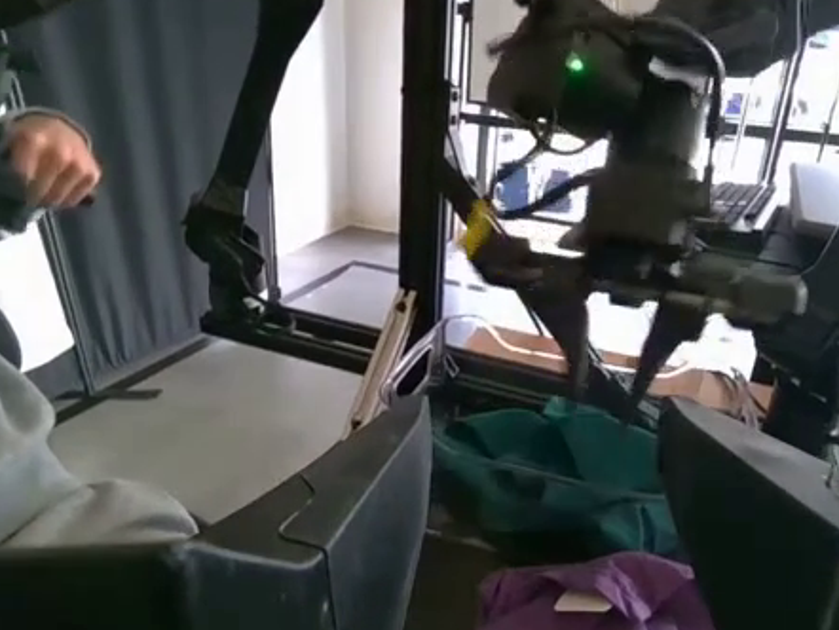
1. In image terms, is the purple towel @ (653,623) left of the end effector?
No.
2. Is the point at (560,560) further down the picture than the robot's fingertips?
Yes.
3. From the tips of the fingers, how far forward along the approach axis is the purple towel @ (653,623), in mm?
165 millimetres.
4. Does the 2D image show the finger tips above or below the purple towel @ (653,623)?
Above.
